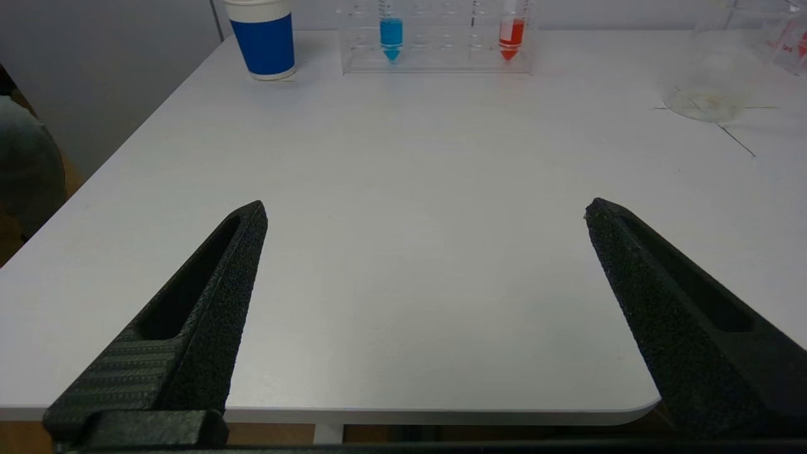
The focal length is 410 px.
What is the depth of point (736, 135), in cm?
40.1
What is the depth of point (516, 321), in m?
0.247
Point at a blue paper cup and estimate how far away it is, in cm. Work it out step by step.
Pixel: (265, 29)
Endpoints: (238, 41), (292, 36)
Span in pixels = √((292 - 238)² + (41 - 36)²) = 54 px
True span ≈ 6.3 cm
Distance = focal length × true span / span in pixels = 410 × 6.3 / 54 = 47.8 cm
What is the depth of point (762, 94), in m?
0.471
